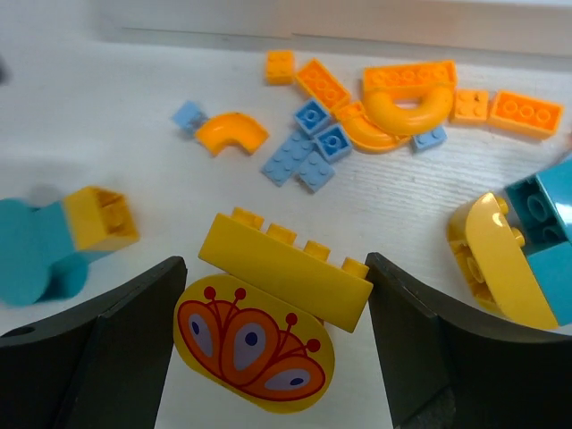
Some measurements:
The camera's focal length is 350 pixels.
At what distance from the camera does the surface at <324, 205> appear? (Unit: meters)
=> About 0.200 m.
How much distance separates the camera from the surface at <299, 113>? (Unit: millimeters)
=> It's roughly 198 mm from the lens.
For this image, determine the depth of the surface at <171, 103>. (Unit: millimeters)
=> Depth: 223 mm.
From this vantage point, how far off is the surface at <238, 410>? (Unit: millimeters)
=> 195 mm from the camera.
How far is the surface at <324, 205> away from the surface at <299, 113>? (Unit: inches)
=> I'd say 2.1 in.
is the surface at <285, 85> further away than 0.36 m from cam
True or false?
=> false
